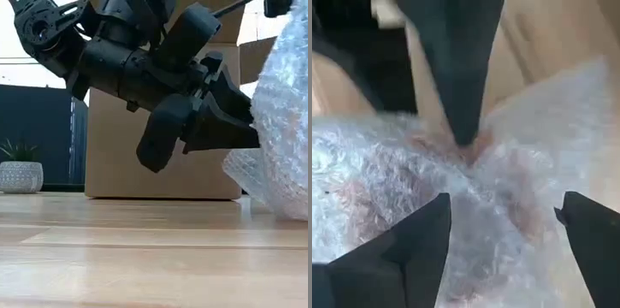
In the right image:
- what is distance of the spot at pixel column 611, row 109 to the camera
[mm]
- 237 mm or so.
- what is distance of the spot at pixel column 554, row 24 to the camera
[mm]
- Close to 251 mm.
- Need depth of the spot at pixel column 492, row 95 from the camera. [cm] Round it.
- It's 24 cm away.
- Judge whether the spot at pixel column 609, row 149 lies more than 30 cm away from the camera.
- No
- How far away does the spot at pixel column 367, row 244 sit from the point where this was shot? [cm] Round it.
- Estimated at 7 cm.
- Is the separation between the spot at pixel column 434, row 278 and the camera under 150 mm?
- Yes
